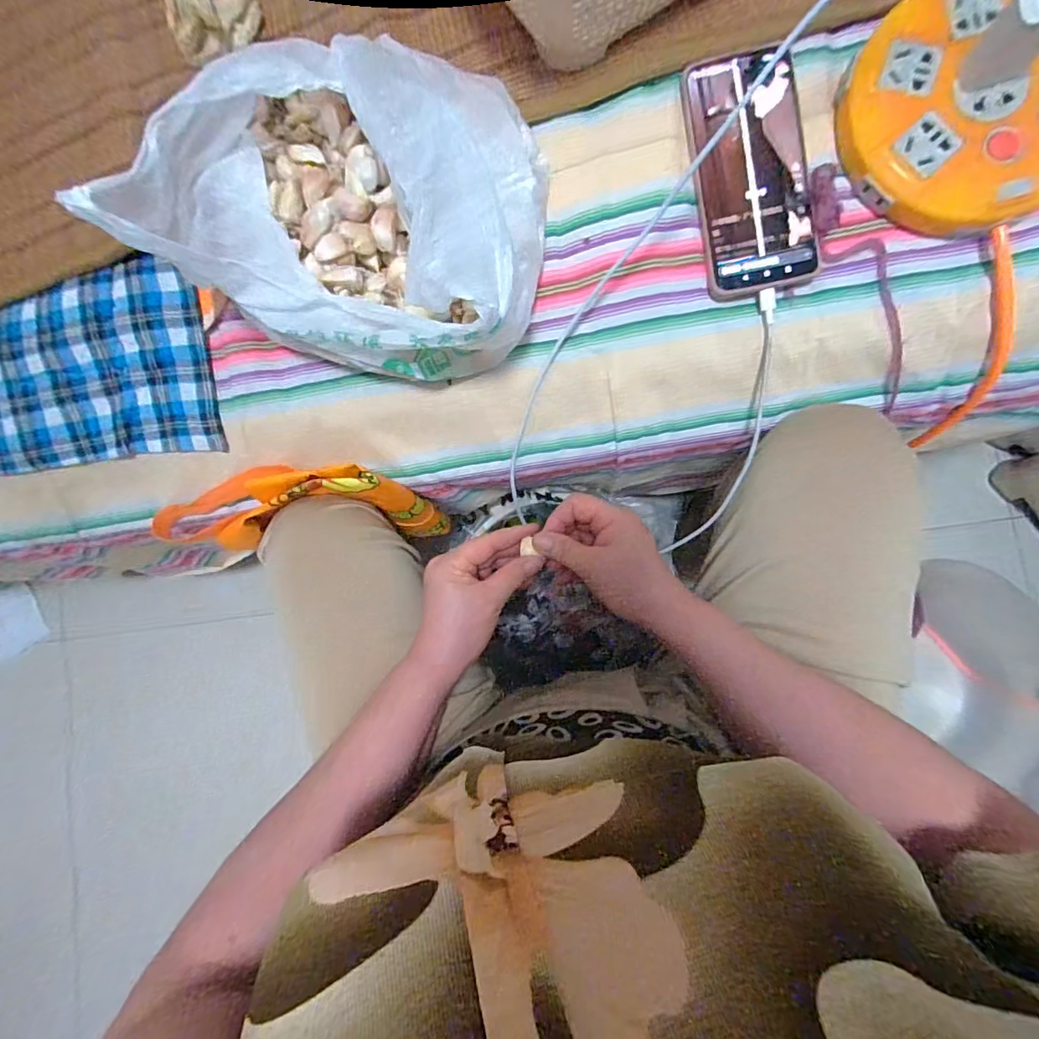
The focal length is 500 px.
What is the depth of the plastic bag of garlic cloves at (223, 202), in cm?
32.0
